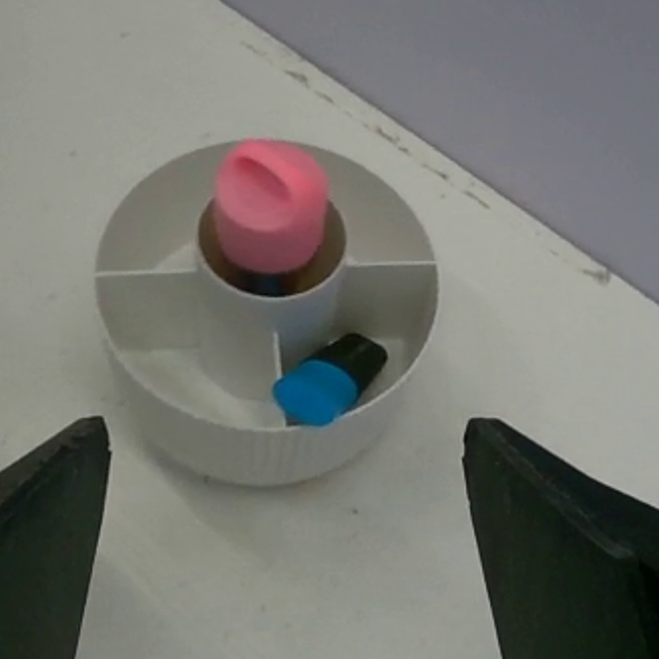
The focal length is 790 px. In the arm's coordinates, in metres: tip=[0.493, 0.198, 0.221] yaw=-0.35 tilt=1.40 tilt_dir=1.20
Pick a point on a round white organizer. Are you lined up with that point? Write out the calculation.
Round white organizer: at (181, 410)
Spot straight below the gripper: (245, 650)
Offset right in the image ≈ -0.029 m
Offset up in the image ≈ 0.069 m
Image right, in the arm's axes = (cos(yaw), sin(yaw)) = (cos(-0.35), sin(-0.35)) = (0.939, -0.343)
Image up, in the arm's axes = (-sin(yaw), cos(yaw)) = (0.343, 0.939)
Move = offset right · image right + offset up · image up = -0.029 · (0.939, -0.343) + 0.069 · (0.343, 0.939) = (-0.004, 0.075) m
New position = tip + move = (0.493, 0.198) + (-0.004, 0.075) = (0.489, 0.273) m
Length of the move = √((-0.004)² + 0.075²) = 0.075 m
Lined up (within 0.02 m)? 0.075 ≥ 0.02, so no
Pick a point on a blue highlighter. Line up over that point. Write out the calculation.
Blue highlighter: at (326, 380)
Spot straight below the gripper: (245, 650)
Offset right in the image ≈ 0.026 m
Offset up in the image ≈ 0.081 m
Image right, in the arm's axes = (cos(yaw), sin(yaw)) = (cos(-0.35), sin(-0.35)) = (0.939, -0.343)
Image up, in the arm's axes = (-sin(yaw), cos(yaw)) = (0.343, 0.939)
Move = offset right · image right + offset up · image up = 0.026 · (0.939, -0.343) + 0.081 · (0.343, 0.939) = (0.052, 0.067) m
New position = tip + move = (0.493, 0.198) + (0.052, 0.067) = (0.545, 0.265) m
Length of the move = √(0.052² + 0.067²) = 0.085 m
Lined up to begin with (within 0.02 m)? 0.085 ≥ 0.02, so no
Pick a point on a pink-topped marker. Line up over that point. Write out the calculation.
Pink-topped marker: at (270, 203)
Spot straight below the gripper: (245, 650)
Offset right in the image ≈ 0.002 m
Offset up in the image ≈ 0.121 m
Image right, in the arm's axes = (cos(yaw), sin(yaw)) = (cos(-0.35), sin(-0.35)) = (0.939, -0.343)
Image up, in the arm's axes = (-sin(yaw), cos(yaw)) = (0.343, 0.939)
Move = offset right · image right + offset up · image up = 0.002 · (0.939, -0.343) + 0.121 · (0.343, 0.939) = (0.043, 0.113) m
New position = tip + move = (0.493, 0.198) + (0.043, 0.113) = (0.536, 0.311) m
Length of the move = √(0.043² + 0.113²) = 0.121 m
Lined up to begin with (within 0.02 m)? 0.121 ≥ 0.02, so no
